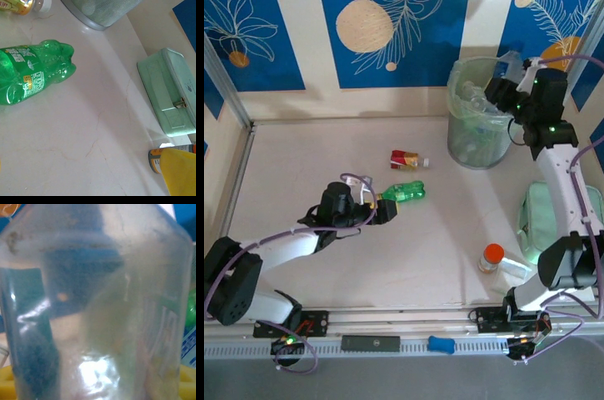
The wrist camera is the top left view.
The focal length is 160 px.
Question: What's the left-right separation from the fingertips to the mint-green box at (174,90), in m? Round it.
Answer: Right by 0.25m.

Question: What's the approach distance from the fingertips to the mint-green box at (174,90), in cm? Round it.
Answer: Approximately 31cm.

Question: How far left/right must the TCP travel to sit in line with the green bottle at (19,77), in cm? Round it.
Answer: Left by 6cm.

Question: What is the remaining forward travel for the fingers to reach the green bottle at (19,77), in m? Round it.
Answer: Approximately 0.08m.

